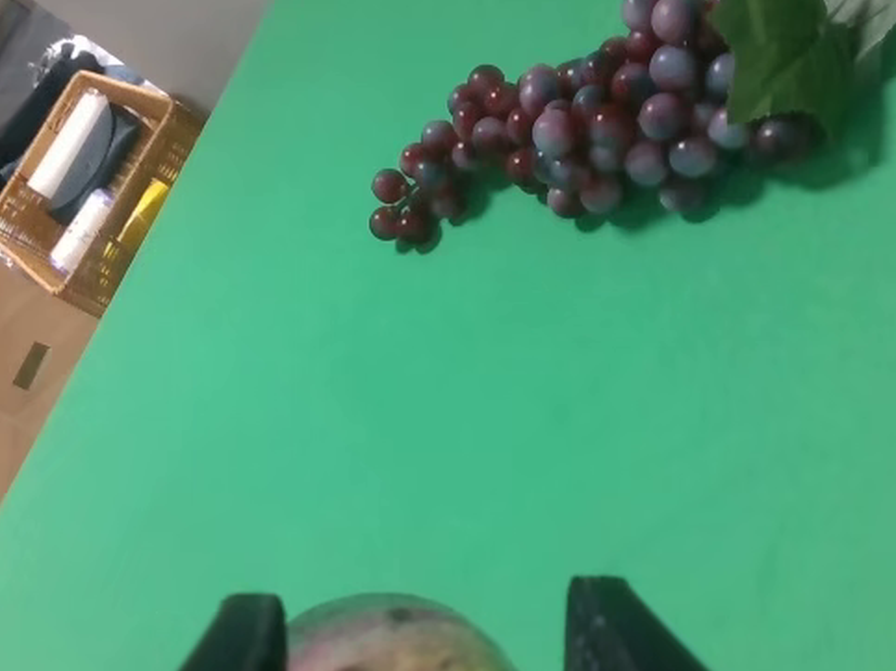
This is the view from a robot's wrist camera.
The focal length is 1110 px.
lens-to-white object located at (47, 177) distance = 57.5 in
